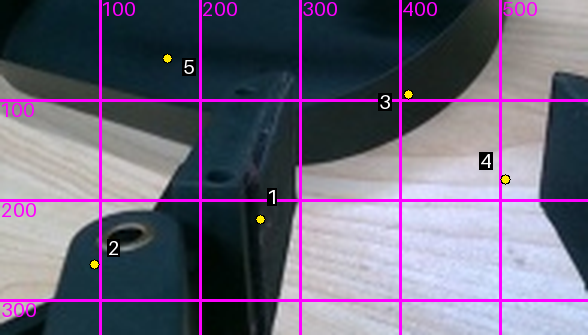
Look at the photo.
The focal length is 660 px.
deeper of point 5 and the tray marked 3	point 5
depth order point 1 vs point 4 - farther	point 4
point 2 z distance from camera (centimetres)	6.9
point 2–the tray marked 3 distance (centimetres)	16.5
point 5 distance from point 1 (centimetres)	24.8
